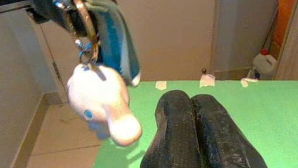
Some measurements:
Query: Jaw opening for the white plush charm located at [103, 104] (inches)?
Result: Roughly 1.2 in.
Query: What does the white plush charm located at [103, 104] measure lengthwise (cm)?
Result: Roughly 4.2 cm at its longest.
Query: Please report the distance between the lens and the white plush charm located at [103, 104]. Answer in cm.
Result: It's roughly 11.6 cm from the lens.
